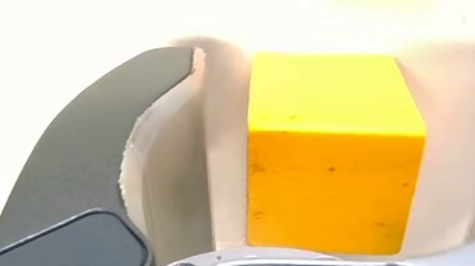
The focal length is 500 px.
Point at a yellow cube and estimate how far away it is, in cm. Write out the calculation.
Location: (335, 143)
Opposite edges: (249, 152), (421, 155)
Size in the image = sqrt((421 - 249)^2 + (155 - 152)^2) = 172 px
True size: about 3.7 cm
Depth = focal length * true size / size in the image = 500 * 3.7 / 172 = 10.8 cm
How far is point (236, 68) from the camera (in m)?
0.15
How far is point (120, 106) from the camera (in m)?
0.10
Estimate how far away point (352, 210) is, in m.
0.11
